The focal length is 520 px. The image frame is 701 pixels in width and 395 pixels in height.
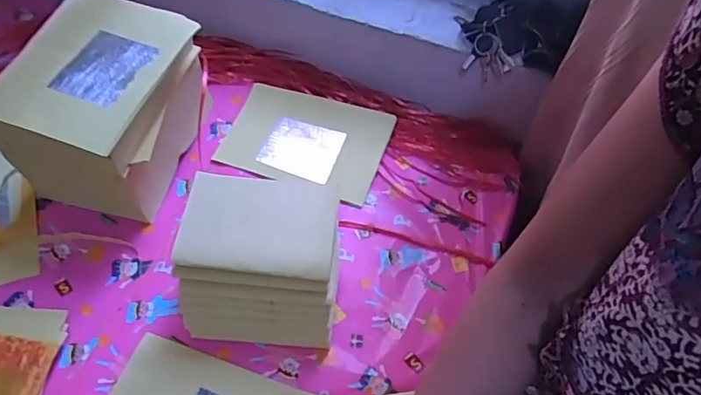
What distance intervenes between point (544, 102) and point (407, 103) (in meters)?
0.214

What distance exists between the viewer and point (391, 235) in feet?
2.263

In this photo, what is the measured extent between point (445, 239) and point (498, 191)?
0.114 m

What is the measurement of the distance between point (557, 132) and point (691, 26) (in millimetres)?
422

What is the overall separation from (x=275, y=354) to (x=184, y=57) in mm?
400

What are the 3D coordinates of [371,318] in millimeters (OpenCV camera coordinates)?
(25, 146, 625)

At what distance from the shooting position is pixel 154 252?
662 mm

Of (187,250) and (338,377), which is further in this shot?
(338,377)

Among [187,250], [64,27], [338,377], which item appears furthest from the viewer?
[64,27]

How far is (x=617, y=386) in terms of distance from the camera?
0.276 meters

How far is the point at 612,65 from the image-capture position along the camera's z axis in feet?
1.774

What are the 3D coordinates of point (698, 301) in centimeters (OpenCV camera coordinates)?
(14.2, 4.2, 21.6)

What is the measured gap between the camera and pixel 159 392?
0.560m

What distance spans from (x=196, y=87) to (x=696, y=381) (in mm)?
673

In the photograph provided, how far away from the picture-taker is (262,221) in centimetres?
55.8

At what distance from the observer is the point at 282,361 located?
0.589m

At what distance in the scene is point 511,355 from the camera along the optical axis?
35.6cm

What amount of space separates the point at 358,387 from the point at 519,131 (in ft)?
1.363

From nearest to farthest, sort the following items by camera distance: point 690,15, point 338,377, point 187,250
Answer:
point 690,15 → point 187,250 → point 338,377

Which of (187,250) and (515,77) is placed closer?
(187,250)

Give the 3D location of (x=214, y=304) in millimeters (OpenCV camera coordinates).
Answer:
(-146, 115, 553)

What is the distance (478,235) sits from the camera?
69.1 centimetres
